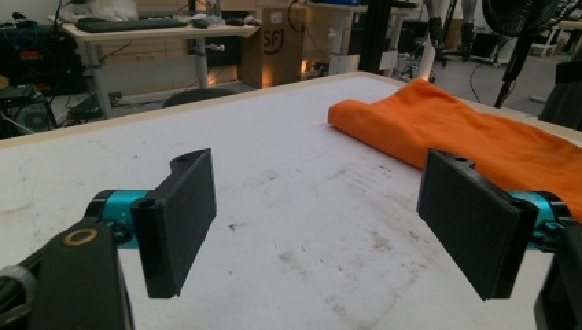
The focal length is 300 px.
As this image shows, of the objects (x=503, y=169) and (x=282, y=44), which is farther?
(x=282, y=44)

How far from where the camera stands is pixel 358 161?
0.340 meters

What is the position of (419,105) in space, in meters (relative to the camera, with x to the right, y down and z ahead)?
(0.196, -0.092, 0.454)

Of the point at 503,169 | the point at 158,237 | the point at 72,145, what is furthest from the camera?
the point at 72,145

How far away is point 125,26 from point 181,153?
121.8 centimetres

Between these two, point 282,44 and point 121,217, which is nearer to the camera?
point 121,217

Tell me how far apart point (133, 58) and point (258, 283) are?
7.315 ft

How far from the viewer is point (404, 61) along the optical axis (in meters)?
3.242

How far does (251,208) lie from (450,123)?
31.0 centimetres

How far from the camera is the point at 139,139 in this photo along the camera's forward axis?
0.352m

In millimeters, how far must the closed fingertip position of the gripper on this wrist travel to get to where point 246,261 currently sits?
121

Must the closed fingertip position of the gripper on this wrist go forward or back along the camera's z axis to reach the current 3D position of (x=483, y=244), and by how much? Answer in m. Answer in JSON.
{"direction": "back", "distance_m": 0.038}

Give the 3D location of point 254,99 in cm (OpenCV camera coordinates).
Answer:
(-6.1, -10.8, 49.5)

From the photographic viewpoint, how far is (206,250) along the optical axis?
8.46 inches

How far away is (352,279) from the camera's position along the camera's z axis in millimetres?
202

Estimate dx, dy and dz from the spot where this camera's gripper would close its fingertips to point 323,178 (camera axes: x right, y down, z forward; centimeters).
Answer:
(2.3, 0.6, 19.2)

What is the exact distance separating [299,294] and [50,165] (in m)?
0.279

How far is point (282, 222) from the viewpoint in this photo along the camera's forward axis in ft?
0.807

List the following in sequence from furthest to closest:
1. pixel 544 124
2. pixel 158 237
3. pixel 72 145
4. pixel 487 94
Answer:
pixel 487 94, pixel 544 124, pixel 72 145, pixel 158 237

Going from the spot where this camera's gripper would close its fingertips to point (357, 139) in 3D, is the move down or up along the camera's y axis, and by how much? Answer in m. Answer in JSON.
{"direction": "up", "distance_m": 0.041}

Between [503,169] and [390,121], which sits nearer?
[503,169]

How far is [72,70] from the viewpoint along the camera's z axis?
226.6 cm

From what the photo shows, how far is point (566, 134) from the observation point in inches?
18.14

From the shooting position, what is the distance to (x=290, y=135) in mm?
387

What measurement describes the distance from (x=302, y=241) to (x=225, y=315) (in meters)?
0.078

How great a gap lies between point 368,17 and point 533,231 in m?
1.568

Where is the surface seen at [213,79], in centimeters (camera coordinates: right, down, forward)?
(-70.1, -77.5, 268.5)
